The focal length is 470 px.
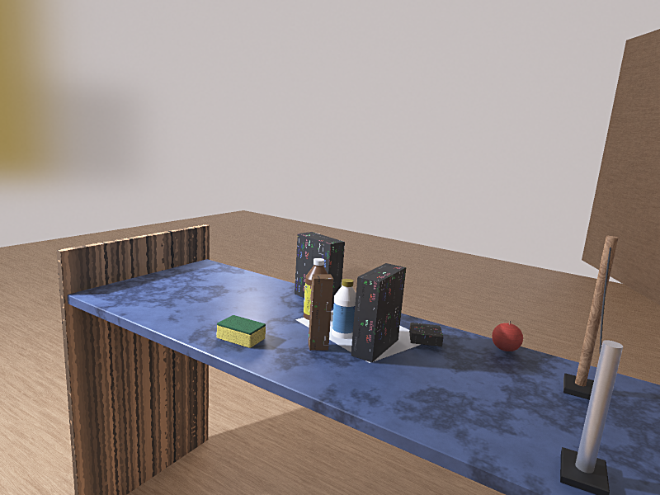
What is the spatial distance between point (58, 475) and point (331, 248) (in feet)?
4.62

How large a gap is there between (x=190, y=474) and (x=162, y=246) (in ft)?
2.99

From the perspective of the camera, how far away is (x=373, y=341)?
110.1cm

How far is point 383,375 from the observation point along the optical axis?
1.06 metres

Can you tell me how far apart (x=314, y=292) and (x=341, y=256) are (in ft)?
1.07

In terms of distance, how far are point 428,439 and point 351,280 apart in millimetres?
471

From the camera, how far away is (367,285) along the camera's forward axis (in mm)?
1082

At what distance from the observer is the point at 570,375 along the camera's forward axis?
108.5 cm

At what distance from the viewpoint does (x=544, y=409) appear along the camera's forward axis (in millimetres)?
968

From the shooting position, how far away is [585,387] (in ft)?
3.40

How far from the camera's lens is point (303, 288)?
149.9cm

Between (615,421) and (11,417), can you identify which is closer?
(615,421)

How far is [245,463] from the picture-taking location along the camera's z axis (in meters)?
1.94

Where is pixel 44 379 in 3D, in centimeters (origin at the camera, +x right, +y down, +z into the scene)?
(-147.0, 67.6, 243.8)

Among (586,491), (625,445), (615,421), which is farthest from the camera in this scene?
(615,421)

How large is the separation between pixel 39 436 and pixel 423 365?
1.78m

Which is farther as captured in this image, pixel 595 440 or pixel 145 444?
pixel 145 444

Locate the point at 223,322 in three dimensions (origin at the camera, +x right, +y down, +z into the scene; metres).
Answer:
(-0.265, 0.187, 1.177)

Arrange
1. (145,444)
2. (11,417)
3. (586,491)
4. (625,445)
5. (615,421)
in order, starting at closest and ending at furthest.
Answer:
(586,491) < (625,445) < (615,421) < (145,444) < (11,417)

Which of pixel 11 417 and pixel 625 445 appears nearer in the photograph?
pixel 625 445

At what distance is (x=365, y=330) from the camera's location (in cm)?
110.5

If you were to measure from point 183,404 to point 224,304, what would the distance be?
72.3 centimetres

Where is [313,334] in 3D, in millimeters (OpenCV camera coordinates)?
(-41, 210, 1144)
